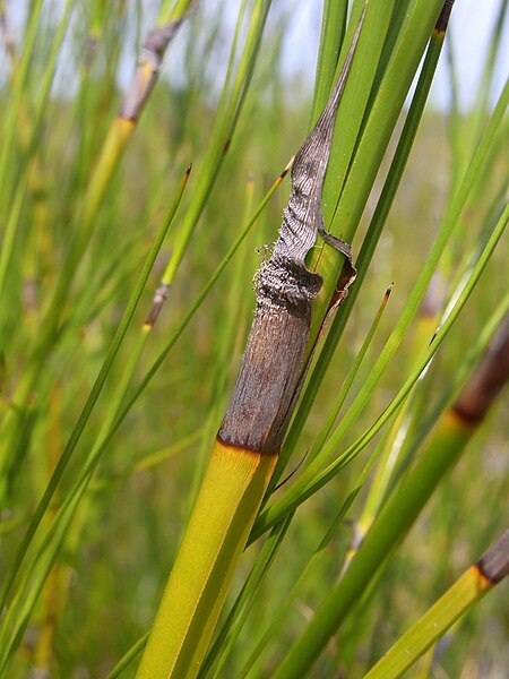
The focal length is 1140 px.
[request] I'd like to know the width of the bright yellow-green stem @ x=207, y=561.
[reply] Around 0.7 cm
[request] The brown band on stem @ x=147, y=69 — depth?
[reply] Around 21.4 cm
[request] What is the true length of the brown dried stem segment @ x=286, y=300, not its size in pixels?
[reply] Around 5.2 cm
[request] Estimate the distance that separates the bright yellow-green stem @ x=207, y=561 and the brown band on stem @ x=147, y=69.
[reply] Around 11.0 cm
